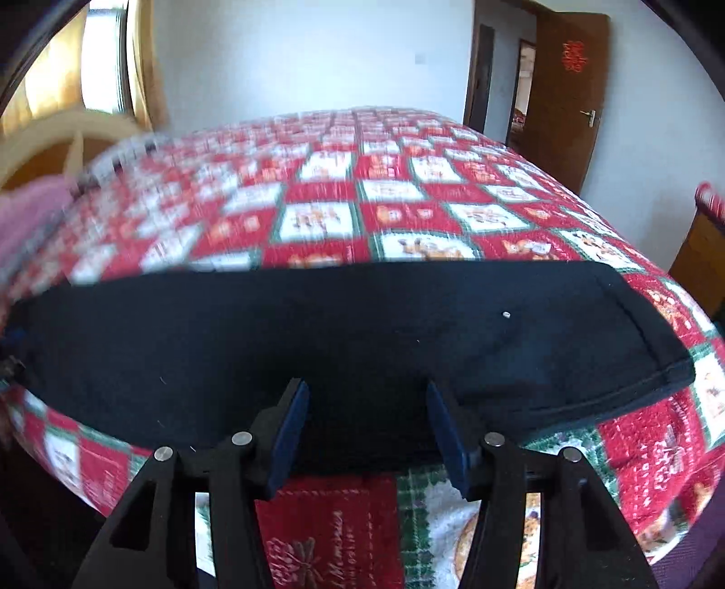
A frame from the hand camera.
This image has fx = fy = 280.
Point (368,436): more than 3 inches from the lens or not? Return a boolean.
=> True
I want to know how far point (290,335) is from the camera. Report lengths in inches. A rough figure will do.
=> 6
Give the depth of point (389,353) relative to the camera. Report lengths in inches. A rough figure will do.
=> 6
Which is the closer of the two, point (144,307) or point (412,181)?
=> point (144,307)
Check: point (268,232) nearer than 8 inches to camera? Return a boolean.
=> False
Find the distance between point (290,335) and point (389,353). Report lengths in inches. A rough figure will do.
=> 2
